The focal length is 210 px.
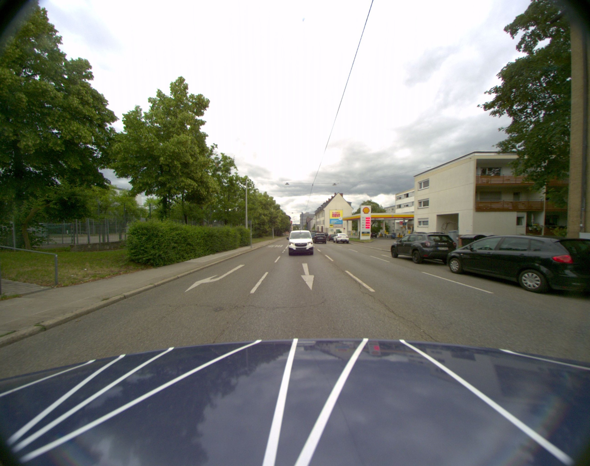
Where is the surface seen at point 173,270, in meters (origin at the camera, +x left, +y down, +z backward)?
(5.43, 1.57, -9.18)

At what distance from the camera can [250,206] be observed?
29.3m

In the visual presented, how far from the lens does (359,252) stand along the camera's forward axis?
18059 millimetres

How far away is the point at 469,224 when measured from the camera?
72.2 feet

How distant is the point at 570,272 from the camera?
16.2 feet

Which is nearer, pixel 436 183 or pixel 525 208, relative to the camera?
pixel 525 208

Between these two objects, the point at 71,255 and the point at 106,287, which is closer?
the point at 106,287

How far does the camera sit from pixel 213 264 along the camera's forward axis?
11345 mm

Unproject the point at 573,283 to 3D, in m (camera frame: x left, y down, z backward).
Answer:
(-6.57, 1.14, -4.90)

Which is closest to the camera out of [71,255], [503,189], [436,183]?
[71,255]

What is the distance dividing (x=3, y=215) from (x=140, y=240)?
9.24 meters

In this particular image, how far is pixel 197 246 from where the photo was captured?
12.9 m

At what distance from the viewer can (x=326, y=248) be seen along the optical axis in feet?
72.2

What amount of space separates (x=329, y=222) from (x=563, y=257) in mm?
73420

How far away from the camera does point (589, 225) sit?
7355 mm

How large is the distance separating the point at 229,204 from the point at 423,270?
74.9 ft

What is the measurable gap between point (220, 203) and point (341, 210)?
55.6 meters

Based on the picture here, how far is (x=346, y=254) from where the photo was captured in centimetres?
1577

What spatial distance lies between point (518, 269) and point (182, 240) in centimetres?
1338

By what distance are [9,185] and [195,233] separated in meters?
9.55

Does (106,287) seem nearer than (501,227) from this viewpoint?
Yes

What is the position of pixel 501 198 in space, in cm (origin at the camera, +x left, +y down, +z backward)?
(-2273, -402, -2296)

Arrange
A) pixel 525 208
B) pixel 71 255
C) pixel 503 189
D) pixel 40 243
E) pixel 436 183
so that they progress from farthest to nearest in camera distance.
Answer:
pixel 436 183, pixel 503 189, pixel 525 208, pixel 40 243, pixel 71 255
